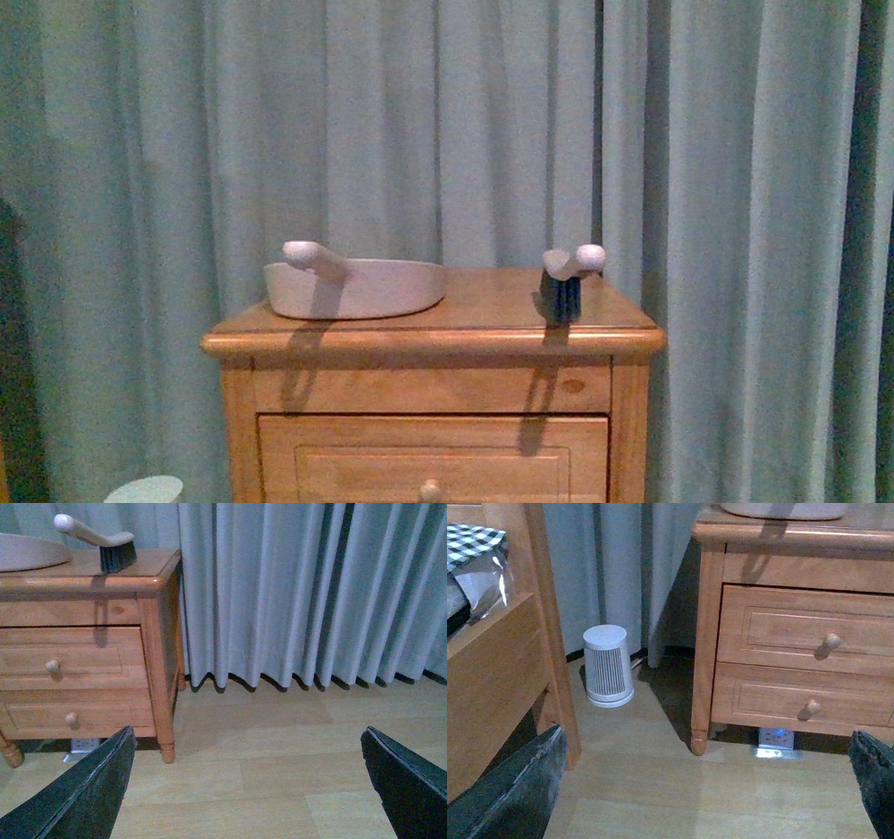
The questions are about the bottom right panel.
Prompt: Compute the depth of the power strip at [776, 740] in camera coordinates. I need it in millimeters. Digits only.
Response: 785

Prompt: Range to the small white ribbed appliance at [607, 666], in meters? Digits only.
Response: 0.918

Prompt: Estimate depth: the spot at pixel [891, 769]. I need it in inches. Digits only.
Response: 3.3

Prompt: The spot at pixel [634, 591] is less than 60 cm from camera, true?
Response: No

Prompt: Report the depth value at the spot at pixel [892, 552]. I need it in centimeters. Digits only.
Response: 51.4

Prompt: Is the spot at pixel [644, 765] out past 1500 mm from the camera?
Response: No

